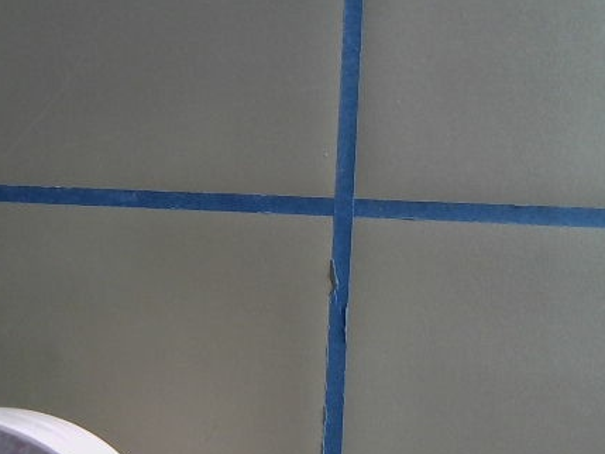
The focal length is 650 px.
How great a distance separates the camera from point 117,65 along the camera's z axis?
36.7cm

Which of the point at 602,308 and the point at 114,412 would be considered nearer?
the point at 602,308

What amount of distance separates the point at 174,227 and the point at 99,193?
48 mm

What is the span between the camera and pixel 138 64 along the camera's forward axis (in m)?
0.366

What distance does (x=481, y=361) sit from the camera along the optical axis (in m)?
0.349

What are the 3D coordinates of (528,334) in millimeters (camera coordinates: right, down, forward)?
(117, 56, 347)

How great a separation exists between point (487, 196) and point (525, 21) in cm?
9.5

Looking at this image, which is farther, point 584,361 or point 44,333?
point 44,333

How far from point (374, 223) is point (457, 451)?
0.126 meters

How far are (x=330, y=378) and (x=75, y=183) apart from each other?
0.592 feet

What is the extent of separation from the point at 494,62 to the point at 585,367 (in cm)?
16.5

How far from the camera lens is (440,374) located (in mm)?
351

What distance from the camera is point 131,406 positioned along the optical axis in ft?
1.203

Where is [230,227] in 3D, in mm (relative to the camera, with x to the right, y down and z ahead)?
(-40, 0, 361)

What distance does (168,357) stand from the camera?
0.365m

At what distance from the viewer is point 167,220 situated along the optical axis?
365 millimetres

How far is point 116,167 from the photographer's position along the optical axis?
0.368 m

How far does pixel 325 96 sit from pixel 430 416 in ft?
0.590

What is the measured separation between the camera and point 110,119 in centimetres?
36.8

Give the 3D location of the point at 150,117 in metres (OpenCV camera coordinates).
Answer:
(-0.087, -0.062, 0.366)
